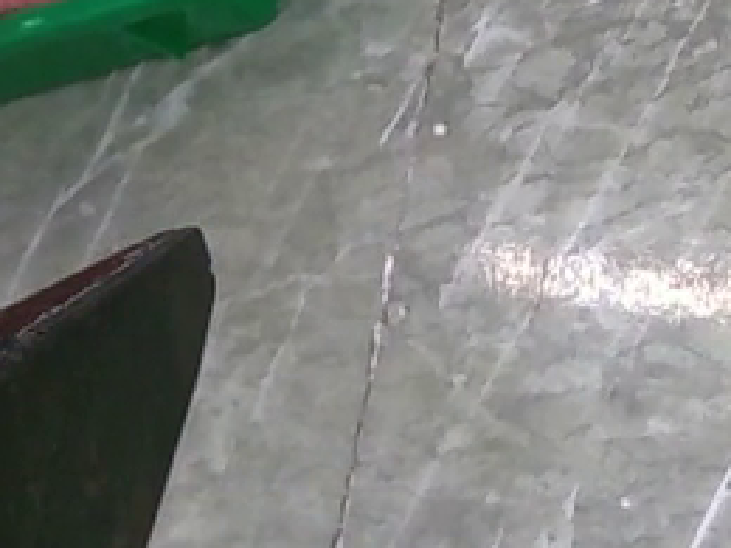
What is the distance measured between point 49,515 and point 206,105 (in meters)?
0.33

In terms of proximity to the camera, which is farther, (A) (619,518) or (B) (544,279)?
(B) (544,279)

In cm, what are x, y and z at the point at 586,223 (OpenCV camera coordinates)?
(6.8, -1.5, 33.8)

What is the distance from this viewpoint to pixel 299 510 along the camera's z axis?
1.238 ft

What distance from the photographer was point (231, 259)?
41.3 centimetres

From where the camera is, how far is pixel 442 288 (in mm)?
362

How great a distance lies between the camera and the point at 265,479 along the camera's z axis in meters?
0.39

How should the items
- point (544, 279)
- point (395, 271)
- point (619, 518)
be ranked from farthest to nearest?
point (395, 271) > point (544, 279) > point (619, 518)

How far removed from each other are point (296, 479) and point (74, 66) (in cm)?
19.0

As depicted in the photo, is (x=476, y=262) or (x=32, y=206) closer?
(x=476, y=262)

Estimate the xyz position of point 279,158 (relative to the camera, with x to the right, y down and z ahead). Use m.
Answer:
(-0.030, -0.042, 0.410)

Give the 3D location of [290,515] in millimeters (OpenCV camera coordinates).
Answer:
(-22, 77, 378)

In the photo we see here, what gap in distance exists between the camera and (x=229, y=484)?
0.40 metres

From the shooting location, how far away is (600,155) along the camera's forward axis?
34.0cm

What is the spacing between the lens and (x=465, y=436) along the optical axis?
34.9 centimetres

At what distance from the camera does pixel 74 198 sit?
1.521ft

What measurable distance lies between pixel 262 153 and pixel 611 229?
14.2cm

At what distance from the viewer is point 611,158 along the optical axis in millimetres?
338

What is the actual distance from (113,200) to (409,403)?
15.9cm

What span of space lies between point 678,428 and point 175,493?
0.594ft

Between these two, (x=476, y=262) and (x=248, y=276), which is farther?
(x=248, y=276)

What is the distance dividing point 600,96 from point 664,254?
5.7 centimetres

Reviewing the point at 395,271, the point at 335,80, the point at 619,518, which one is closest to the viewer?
the point at 619,518
